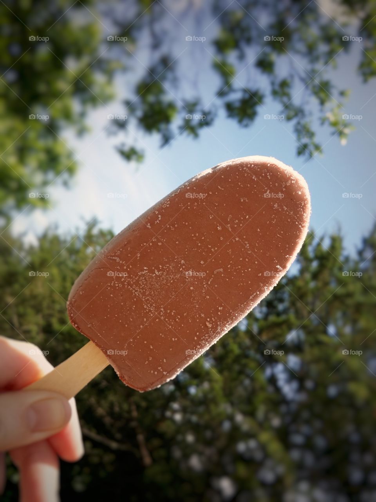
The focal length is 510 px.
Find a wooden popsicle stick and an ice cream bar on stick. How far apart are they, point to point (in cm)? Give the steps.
Wooden popsicle stick: pixel (73, 372), depth ≈ 17.0 cm
Ice cream bar on stick: pixel (184, 272), depth ≈ 16.7 cm
Gap across the image ≈ 5.0 cm
Depth gap = 17.0 - 16.7 = 0.3 cm
Total distance = sqrt(gap across the image^2 + depth gap^2) = sqrt(5.0^2 + 0.3^2) = 5.0 cm
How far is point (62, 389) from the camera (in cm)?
16.9
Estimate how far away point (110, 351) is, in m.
0.166
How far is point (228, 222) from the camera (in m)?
0.169
